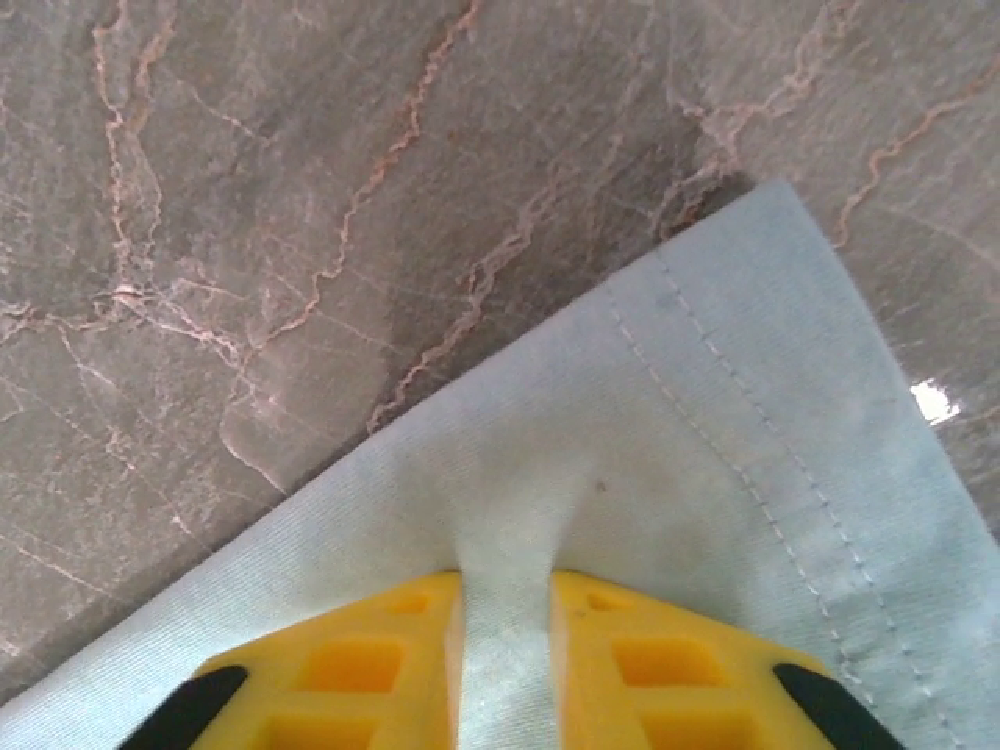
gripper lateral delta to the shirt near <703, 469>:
Right by 26mm.
